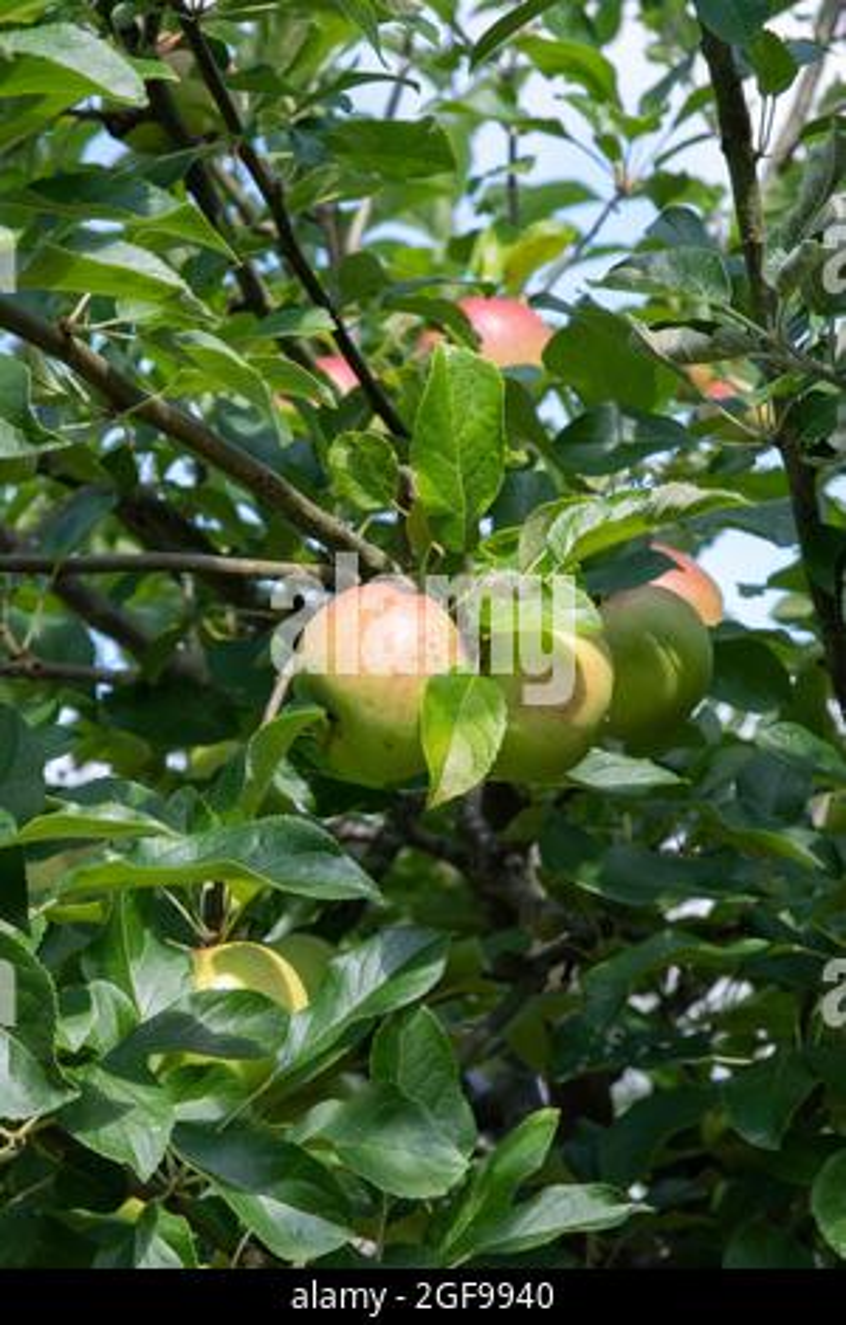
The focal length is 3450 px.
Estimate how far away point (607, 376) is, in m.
1.508
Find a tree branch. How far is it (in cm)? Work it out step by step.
Pixel: (286, 224)
Endpoints: (184, 15), (399, 432)
Size in pixels = √((399 - 184)² + (432 - 15)²) = 469 px
True size ≈ 20.2 cm
Depth = focal length × true size / size in pixels = 3450 × 20.2 / 469 = 148.6 cm
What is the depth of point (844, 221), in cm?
123.7
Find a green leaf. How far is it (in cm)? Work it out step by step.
Pixel: (232, 861)
Endpoints: (69, 875), (353, 861)
Size in pixels = √((353 - 69)² + (875 - 861)²) = 284 px
True size ≈ 9.3 cm
Depth = focal length × true size / size in pixels = 3450 × 9.3 / 284 = 113.0 cm
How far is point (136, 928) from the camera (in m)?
1.186
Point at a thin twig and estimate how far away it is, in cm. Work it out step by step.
Pixel: (740, 164)
Endpoints: (712, 32), (765, 325)
Size in pixels = √((765 - 712)² + (325 - 32)²) = 298 px
True size ≈ 10.8 cm
Depth = focal length × true size / size in pixels = 3450 × 10.8 / 298 = 125.0 cm
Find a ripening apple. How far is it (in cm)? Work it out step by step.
Pixel: (376, 678)
Endpoints: (362, 785), (387, 582)
Size in pixels = √((387 - 362)² + (785 - 582)²) = 205 px
True size ≈ 7.1 cm
Depth = focal length × true size / size in pixels = 3450 × 7.1 / 205 = 119.5 cm
